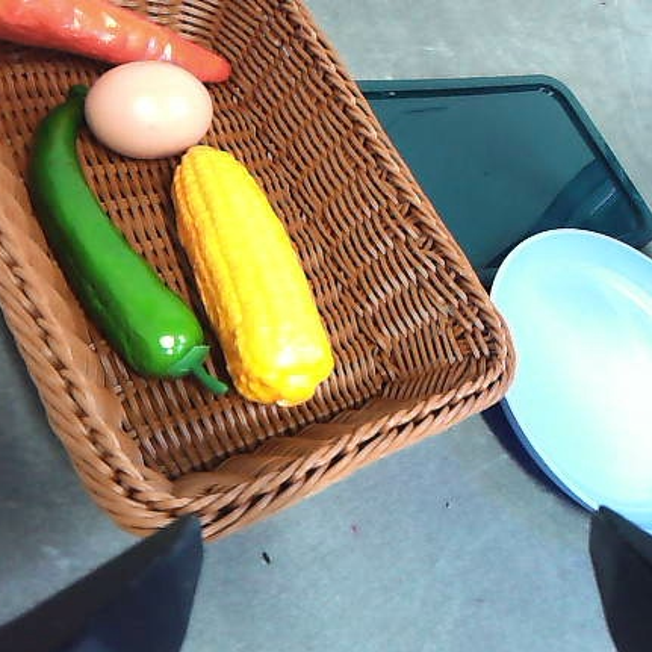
**Question:** In the tool frame, what's the up-or-down component of the offset to the egg from the tool axis, in centimeters?
**Answer:** 7.1 cm up

**Question:** How far does the red carrot lie from the point of view of this shot, in centimeters?
**Answer:** about 31.7 cm

**Question:** Please report the distance between the fingertips and the corn. (Unit: centimeters)
**Answer:** about 18.4 cm

**Question:** Which way and how far, horizontally and vertically, to line the fingers up with the red carrot, in centimeters?
**Answer:** 14.0 cm left, 10.4 cm up

**Question:** If the jaws kept going straight ahead, would they pass within 4 cm of the green pepper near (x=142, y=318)?
**Answer:** no

